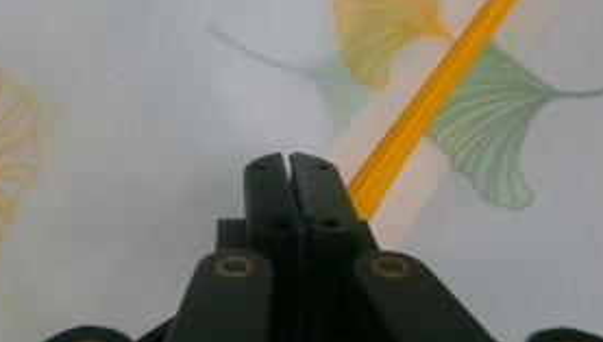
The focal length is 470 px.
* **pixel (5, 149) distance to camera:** 10.7 cm
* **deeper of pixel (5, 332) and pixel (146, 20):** pixel (146, 20)
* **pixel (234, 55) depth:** 12.7 cm
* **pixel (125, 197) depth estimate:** 10.8 cm
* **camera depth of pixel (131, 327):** 9.8 cm
